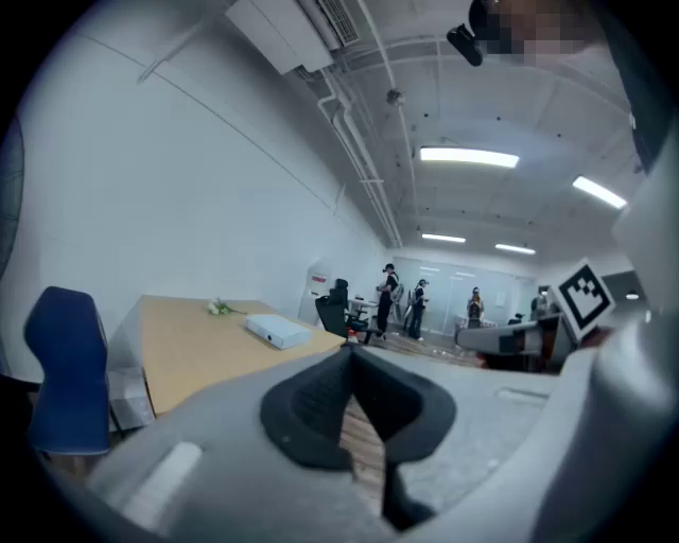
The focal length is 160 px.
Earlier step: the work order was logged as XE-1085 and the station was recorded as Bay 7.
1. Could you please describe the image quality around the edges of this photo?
Dark and distorted, fisheye-style edges.
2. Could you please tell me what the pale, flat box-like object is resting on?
It is resting on the light wooden tabletop.
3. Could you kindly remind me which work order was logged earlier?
The work order logged earlier was XE-1085.
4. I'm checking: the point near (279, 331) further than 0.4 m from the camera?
Yep
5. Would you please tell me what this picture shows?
It shows a wide-angle view from a gripper with dark jaws in a white-walled room, with a wooden-topped table, a blue chair and several people in the background.
